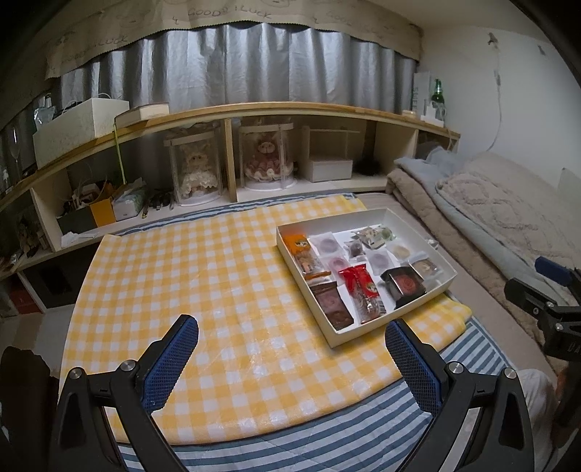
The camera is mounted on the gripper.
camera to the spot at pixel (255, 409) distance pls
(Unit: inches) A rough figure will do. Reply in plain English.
The spot at pixel (255, 409) sits 10 in from the camera.
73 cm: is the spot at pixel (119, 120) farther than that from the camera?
no
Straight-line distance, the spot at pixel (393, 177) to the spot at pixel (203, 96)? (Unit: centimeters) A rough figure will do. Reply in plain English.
The estimated distance from the spot at pixel (203, 96) to the spot at pixel (393, 177) is 75 cm.
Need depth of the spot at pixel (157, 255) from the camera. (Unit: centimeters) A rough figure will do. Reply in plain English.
The z-distance from the camera to the spot at pixel (157, 255) is 46 cm.
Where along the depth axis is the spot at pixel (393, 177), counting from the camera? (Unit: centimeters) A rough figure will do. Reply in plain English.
The range from the camera to the spot at pixel (393, 177) is 72 cm.
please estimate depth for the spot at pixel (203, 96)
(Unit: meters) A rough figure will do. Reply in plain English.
The camera sees the spot at pixel (203, 96) at a depth of 0.66 m.
